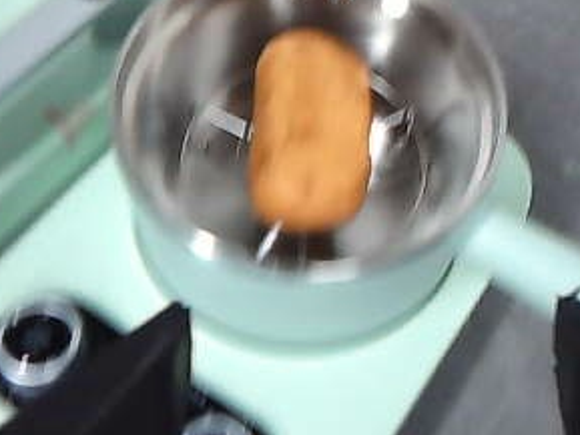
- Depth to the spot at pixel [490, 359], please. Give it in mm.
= 458
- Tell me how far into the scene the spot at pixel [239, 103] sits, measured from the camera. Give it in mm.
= 407
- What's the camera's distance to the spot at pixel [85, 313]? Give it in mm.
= 399
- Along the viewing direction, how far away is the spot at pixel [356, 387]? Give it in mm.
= 391
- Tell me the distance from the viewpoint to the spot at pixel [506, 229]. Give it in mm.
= 356
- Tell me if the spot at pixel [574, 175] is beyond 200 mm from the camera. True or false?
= true
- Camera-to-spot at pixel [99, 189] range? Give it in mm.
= 427
